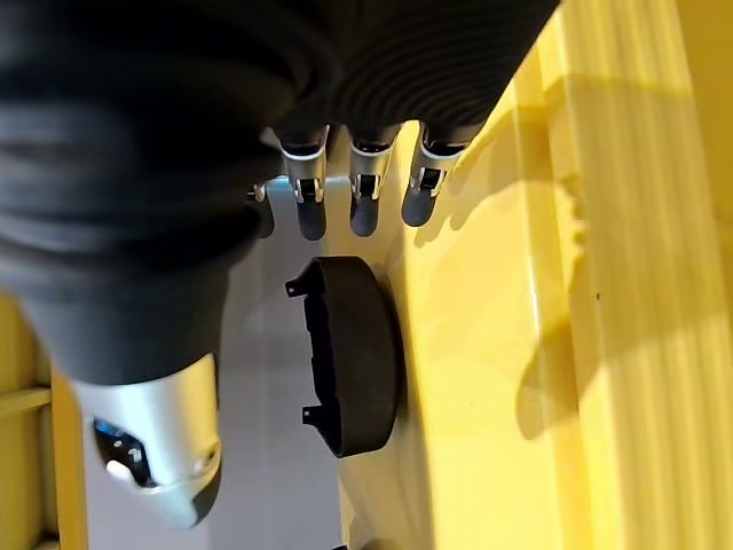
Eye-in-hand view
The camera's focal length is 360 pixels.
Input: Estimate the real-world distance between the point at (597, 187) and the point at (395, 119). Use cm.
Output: 9.4 centimeters.
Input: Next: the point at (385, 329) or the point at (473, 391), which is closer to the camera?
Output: The point at (473, 391).
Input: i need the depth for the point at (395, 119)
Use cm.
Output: 8.6 centimeters.
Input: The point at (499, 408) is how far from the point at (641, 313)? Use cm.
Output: 7.5 centimeters.
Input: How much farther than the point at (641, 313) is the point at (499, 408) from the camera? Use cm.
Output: 4.6 centimeters.
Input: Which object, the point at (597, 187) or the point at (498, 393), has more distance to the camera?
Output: The point at (498, 393).
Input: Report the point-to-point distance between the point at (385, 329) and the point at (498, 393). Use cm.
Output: 10.9 centimeters.
